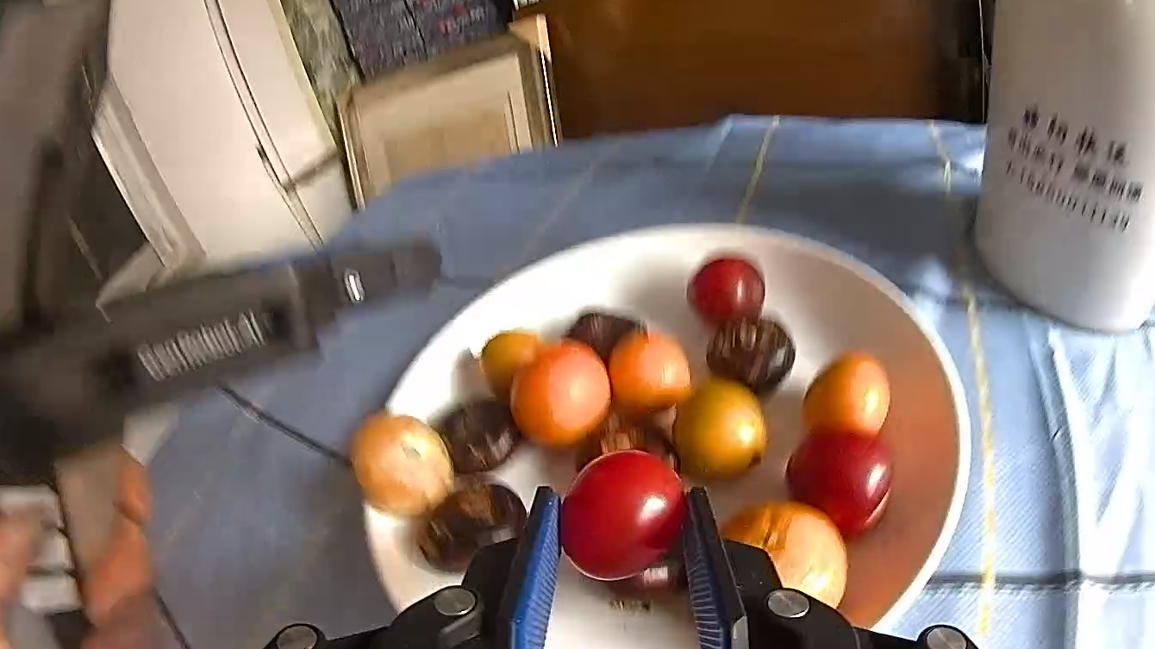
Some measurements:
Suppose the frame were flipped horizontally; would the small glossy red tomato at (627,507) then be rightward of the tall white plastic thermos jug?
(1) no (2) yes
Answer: 2
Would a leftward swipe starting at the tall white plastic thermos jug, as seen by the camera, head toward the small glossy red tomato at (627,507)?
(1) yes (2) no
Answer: 1
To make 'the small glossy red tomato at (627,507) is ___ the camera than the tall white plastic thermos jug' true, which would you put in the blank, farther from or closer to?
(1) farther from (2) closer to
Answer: 2
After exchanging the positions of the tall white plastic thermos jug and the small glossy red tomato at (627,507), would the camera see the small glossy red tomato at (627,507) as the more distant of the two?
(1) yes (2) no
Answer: 1
